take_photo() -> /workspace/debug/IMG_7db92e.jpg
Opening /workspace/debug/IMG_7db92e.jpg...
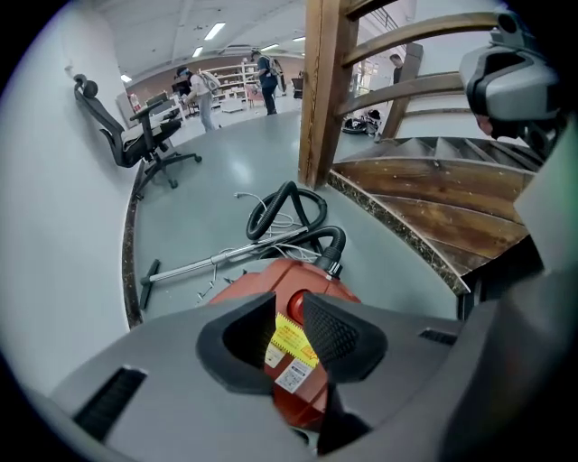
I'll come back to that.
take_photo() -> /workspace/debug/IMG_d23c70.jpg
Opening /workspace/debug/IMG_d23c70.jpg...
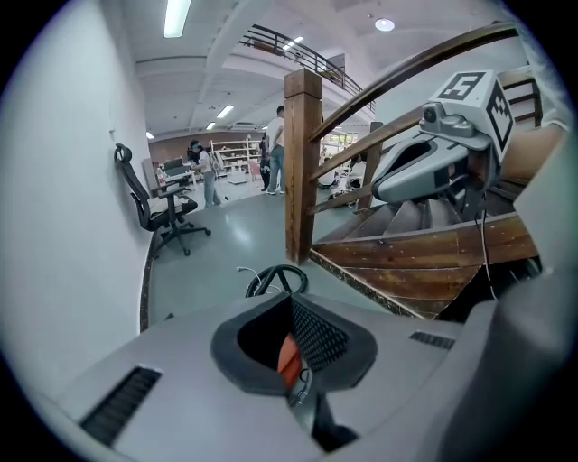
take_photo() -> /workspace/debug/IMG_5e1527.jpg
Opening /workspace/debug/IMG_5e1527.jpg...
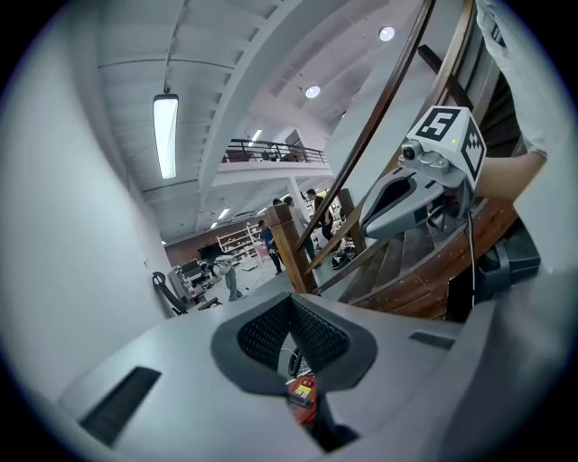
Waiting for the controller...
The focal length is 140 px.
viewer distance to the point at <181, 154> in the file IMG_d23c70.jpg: 475.1 cm
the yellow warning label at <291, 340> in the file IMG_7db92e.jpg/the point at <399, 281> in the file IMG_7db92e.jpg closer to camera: the yellow warning label at <291, 340> in the file IMG_7db92e.jpg
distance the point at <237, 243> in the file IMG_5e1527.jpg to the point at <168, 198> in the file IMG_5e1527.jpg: 404.2 cm
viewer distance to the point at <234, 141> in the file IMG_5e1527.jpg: 310.1 cm
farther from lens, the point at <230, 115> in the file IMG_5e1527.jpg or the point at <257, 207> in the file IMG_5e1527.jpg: the point at <257, 207> in the file IMG_5e1527.jpg
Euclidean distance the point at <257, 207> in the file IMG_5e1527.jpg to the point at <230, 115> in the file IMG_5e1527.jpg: 460.9 cm
